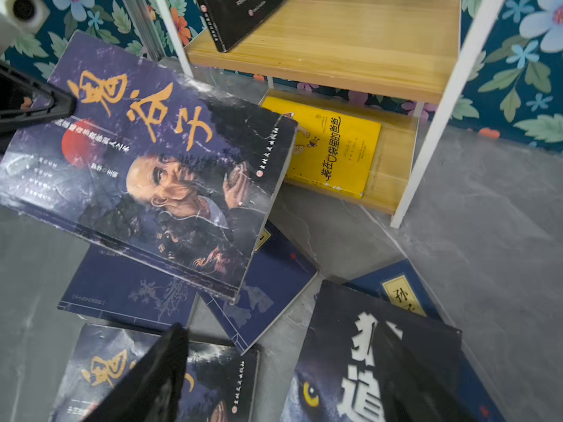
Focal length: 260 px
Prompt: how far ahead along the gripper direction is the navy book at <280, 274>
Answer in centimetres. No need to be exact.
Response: 20 centimetres

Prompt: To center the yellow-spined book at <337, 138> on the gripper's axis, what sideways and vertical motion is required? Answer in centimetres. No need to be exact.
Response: right by 10 centimetres, down by 4 centimetres

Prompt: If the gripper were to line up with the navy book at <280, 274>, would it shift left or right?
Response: right

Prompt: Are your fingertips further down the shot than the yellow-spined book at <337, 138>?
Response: yes

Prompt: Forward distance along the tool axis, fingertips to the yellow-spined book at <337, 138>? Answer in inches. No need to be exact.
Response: 13 inches

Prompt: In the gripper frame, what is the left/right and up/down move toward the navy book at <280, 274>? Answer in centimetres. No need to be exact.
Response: right by 1 centimetre, down by 16 centimetres

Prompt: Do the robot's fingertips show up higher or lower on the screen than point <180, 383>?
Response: higher

